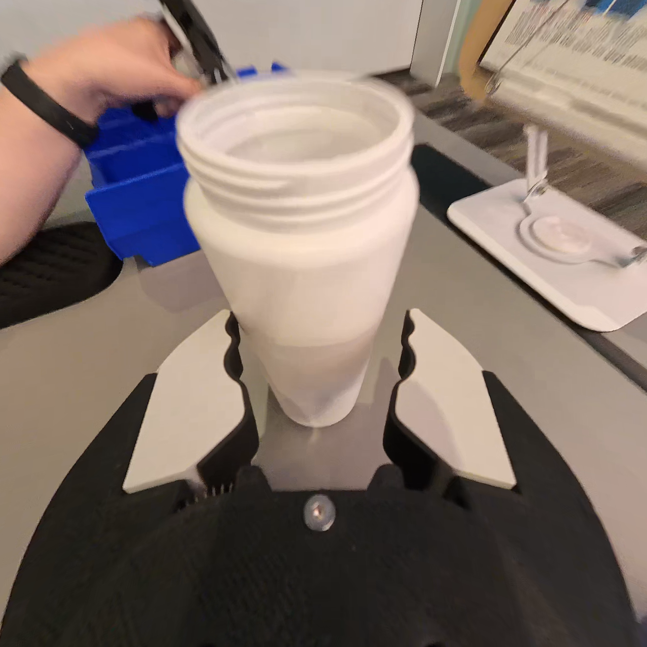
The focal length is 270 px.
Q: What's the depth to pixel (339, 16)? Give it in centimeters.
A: Roughly 222.0 cm from the viewpoint.
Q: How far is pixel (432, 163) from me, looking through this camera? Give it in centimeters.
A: Close to 42.9 cm.
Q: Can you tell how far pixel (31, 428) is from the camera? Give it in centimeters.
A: Somewhere near 22.3 cm.
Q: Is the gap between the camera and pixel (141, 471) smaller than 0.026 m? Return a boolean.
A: false
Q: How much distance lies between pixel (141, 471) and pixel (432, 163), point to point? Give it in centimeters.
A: It comes to 51.3 cm.
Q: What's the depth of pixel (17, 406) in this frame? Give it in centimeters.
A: Pixel (17, 406) sits about 23.3 cm away.
